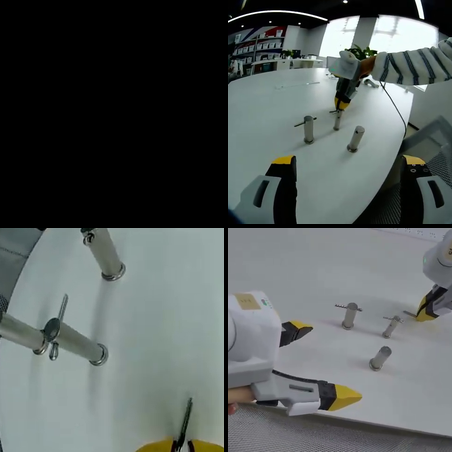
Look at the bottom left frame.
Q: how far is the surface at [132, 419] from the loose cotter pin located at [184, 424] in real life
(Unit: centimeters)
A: The distance is about 4.0 cm.
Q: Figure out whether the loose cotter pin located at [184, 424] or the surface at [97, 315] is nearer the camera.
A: Pretty sure it's the loose cotter pin located at [184, 424].
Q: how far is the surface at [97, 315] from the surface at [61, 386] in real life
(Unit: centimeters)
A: Roughly 7.2 cm in a straight line.
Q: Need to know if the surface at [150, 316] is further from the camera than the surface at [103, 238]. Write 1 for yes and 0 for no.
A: 1
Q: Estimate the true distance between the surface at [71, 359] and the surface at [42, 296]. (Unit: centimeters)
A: Close to 10.1 cm.
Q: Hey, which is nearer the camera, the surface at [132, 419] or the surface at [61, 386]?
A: The surface at [132, 419].
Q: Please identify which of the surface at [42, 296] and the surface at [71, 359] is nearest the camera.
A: The surface at [71, 359], by the look of it.
